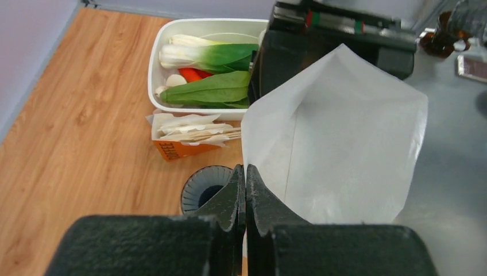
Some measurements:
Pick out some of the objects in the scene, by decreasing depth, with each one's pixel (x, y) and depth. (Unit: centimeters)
brown glass bottle: [440, 43], 69.9 cm
white plastic bin: [226, 30], 66.2 cm
green onion: [181, 39], 62.6 cm
red pepper: [190, 75], 61.4 cm
green onion: [219, 58], 59.4 cm
green onion: [227, 90], 56.5 cm

